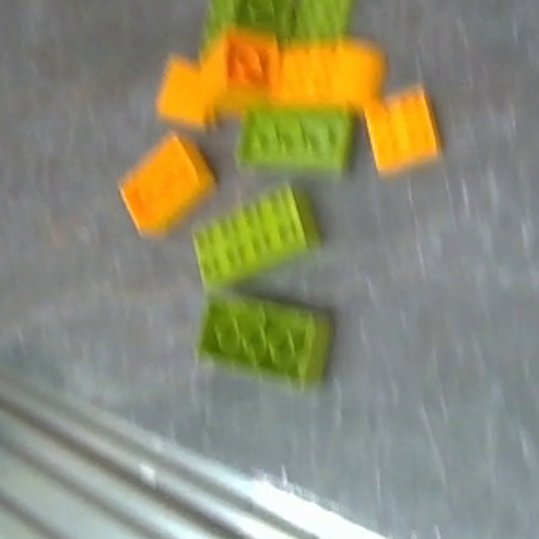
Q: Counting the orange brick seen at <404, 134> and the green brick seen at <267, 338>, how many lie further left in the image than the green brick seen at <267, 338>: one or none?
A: None
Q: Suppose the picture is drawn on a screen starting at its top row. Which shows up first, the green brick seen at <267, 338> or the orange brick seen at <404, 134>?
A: The orange brick
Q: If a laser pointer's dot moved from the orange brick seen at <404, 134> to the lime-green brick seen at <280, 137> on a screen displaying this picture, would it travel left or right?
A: Left
